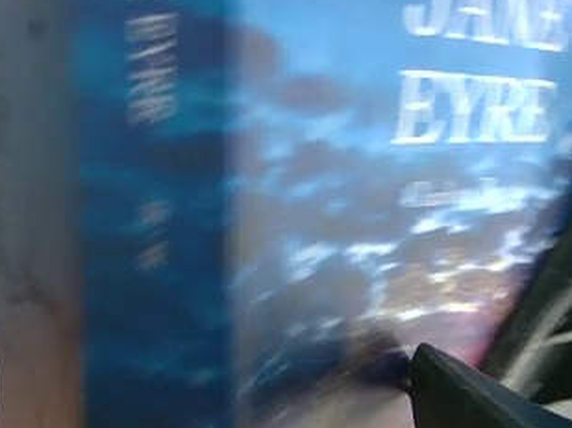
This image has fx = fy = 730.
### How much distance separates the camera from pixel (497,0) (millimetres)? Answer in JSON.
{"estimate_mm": 142}

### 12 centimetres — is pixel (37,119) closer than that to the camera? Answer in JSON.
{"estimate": false}

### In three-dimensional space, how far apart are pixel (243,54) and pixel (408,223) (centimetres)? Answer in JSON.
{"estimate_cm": 5.3}

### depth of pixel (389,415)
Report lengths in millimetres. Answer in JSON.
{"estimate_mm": 147}

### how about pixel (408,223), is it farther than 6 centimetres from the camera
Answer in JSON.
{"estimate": true}

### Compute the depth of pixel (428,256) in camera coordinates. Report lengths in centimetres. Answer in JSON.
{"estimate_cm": 14.4}

